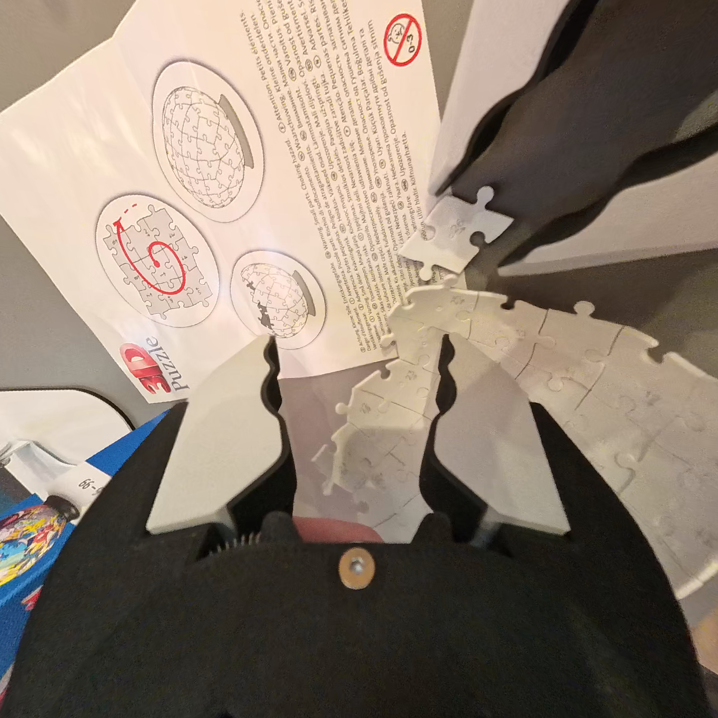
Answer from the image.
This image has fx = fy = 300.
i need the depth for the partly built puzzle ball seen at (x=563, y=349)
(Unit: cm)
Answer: 11.7 cm
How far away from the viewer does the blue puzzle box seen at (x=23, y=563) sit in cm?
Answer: 11.9 cm
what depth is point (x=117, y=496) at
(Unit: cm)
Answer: 6.3 cm
